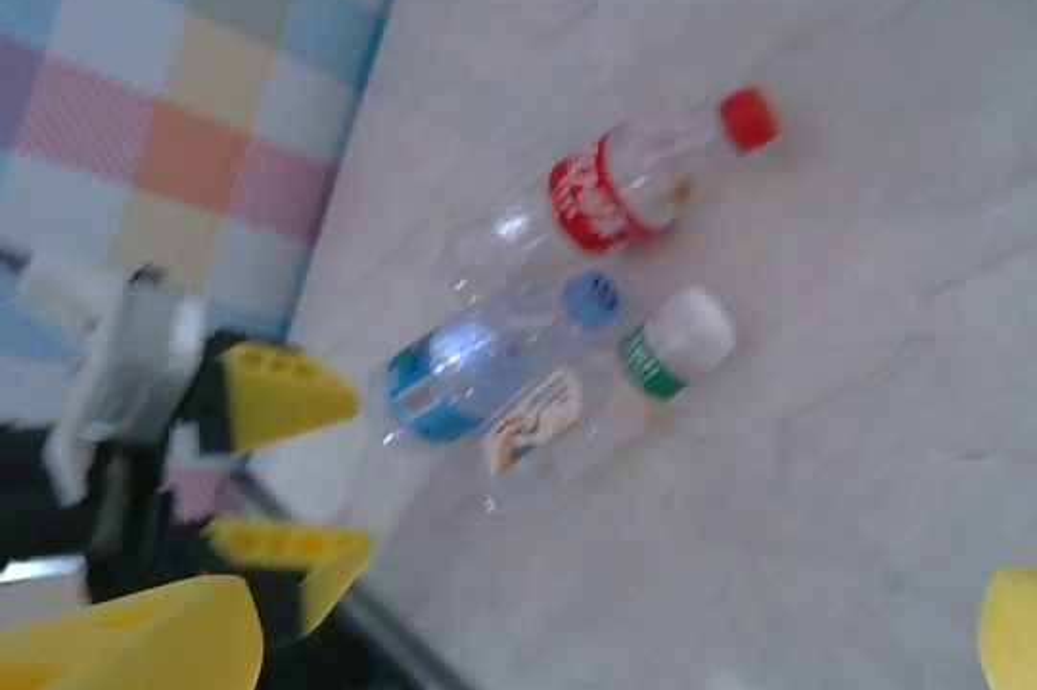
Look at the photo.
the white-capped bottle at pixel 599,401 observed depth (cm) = 41
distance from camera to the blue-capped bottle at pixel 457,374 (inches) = 18
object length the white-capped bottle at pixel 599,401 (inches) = 6
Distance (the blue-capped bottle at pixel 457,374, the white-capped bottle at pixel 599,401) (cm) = 10
